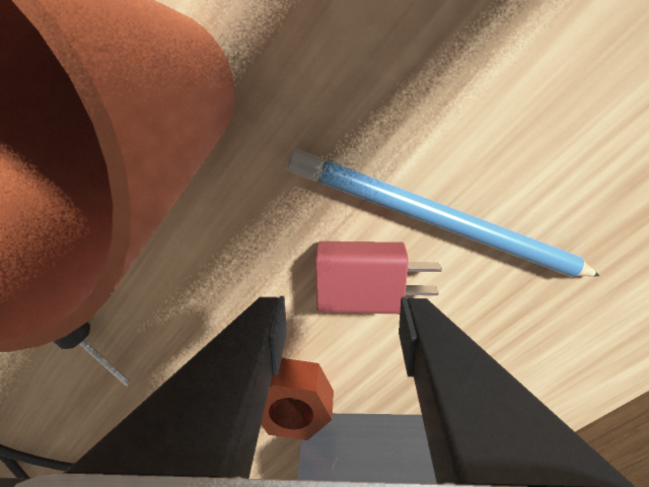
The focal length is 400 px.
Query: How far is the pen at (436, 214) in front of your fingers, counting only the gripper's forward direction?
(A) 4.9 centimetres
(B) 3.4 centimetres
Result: (A)
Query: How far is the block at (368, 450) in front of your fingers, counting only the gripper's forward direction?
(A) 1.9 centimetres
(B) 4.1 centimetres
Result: (B)
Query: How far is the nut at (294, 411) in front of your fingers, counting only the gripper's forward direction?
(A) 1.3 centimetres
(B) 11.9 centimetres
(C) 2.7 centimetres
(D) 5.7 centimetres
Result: (D)
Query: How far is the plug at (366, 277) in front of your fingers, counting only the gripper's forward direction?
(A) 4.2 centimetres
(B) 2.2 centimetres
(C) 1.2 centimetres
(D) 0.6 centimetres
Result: (A)
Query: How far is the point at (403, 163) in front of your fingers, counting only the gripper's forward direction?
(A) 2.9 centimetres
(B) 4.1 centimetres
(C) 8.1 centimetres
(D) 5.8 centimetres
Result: (D)
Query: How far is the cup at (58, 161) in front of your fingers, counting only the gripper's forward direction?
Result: 1.6 centimetres
